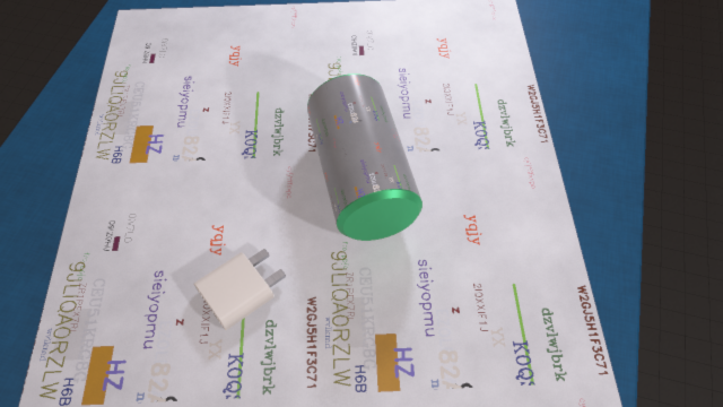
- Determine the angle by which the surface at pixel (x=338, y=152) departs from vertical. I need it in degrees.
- ~51°
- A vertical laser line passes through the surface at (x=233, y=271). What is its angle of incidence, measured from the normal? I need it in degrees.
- ~0°
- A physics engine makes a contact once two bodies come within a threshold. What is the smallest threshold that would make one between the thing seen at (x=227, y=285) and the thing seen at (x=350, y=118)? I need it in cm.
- ~5.1 centimeters
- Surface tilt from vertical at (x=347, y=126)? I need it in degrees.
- ~74°
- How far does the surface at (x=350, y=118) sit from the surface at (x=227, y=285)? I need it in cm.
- ~15.4 centimeters
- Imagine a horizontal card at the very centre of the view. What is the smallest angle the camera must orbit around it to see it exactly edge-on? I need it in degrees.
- ~58°
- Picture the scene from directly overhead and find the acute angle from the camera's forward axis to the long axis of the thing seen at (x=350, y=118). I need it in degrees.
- ~13°
